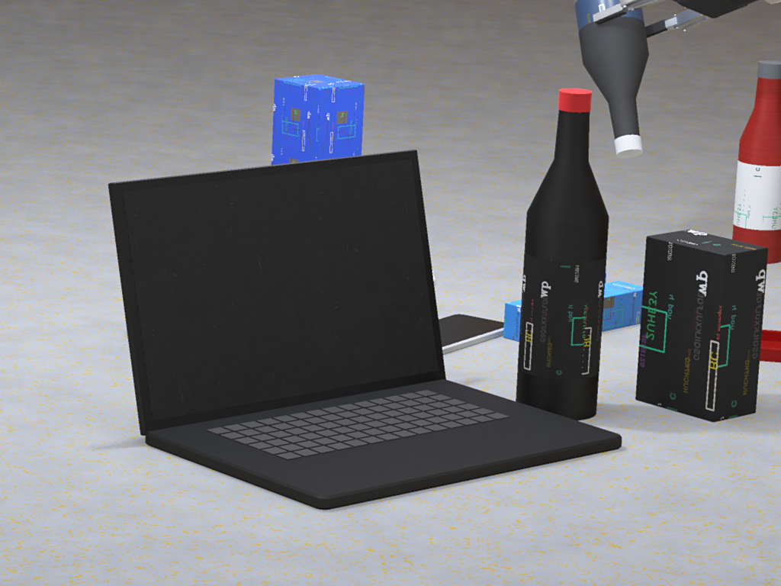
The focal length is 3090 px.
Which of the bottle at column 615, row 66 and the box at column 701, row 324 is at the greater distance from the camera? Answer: The bottle.
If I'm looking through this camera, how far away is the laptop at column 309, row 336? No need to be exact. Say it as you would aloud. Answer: Two hundred eighty-two centimetres.
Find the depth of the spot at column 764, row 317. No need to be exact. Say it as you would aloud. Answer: Three hundred thirty centimetres.
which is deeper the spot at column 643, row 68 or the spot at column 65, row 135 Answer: The spot at column 65, row 135.
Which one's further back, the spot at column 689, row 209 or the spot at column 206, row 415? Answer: The spot at column 689, row 209.
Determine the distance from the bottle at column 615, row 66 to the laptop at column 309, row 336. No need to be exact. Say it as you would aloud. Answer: Seventy-nine centimetres.
